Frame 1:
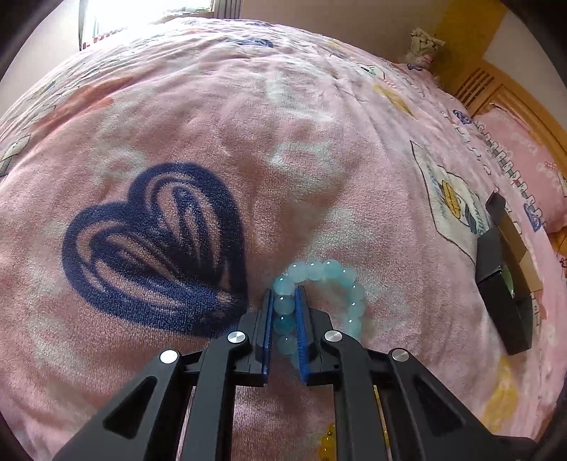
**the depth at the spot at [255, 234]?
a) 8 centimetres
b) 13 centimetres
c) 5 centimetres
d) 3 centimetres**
b)

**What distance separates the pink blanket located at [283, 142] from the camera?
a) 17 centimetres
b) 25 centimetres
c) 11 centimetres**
a)

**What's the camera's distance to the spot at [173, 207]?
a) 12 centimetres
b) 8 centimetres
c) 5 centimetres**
a)

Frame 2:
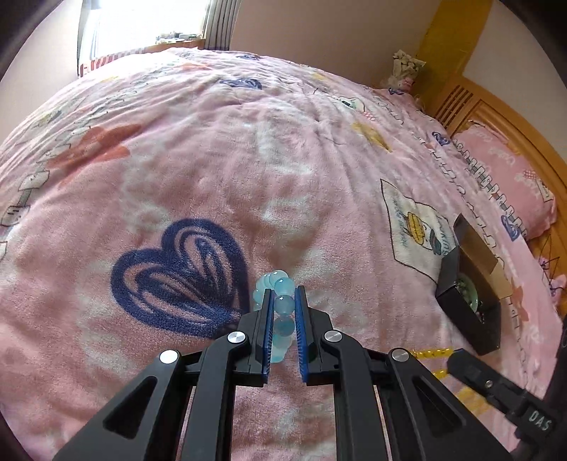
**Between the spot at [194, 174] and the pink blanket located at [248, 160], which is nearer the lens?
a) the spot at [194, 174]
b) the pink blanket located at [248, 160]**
a)

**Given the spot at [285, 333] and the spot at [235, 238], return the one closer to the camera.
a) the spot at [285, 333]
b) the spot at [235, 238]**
a)

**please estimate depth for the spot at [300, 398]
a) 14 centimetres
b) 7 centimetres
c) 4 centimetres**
a)

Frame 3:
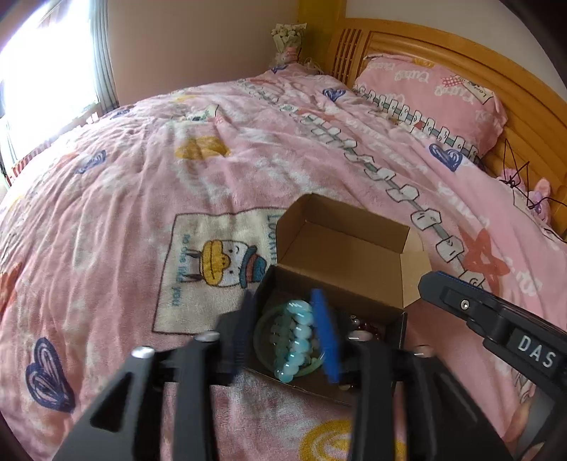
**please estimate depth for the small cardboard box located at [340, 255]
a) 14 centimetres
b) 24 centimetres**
b)

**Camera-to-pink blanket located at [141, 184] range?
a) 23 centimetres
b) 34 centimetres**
b)

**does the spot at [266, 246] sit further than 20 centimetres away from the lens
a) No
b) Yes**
b)

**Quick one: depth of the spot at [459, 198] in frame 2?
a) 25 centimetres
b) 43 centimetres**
b)

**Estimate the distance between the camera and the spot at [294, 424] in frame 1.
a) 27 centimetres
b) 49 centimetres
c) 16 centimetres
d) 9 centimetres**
d)

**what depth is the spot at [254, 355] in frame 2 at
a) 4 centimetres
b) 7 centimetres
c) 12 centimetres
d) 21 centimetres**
b)

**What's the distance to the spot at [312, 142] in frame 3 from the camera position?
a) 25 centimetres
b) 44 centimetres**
b)

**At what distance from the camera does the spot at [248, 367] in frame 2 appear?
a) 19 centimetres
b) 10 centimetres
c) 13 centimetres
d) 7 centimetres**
d)

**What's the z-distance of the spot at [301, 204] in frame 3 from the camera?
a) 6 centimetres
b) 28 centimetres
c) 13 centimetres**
b)

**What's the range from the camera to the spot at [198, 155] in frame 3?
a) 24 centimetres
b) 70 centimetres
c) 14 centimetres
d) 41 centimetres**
d)

